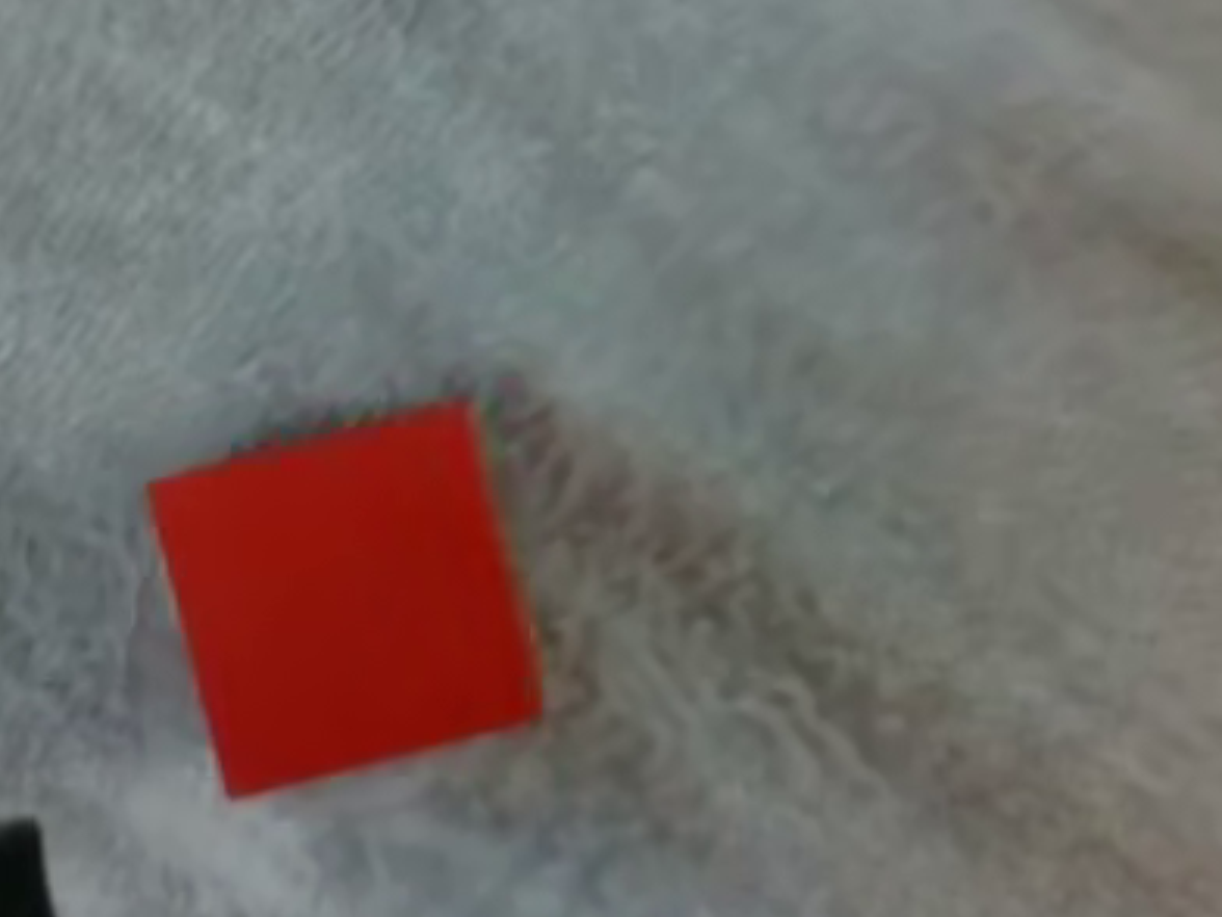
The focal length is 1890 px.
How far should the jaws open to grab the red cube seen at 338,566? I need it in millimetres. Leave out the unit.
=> 37
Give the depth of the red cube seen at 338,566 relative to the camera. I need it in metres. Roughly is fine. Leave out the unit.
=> 0.22
